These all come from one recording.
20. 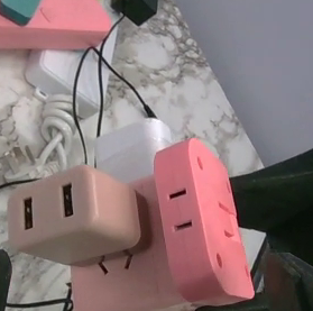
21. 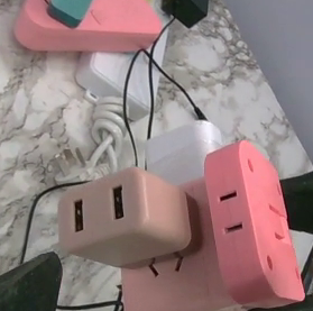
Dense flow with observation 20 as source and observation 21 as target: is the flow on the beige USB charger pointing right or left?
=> right
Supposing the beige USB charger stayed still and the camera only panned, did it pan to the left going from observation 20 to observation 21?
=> yes
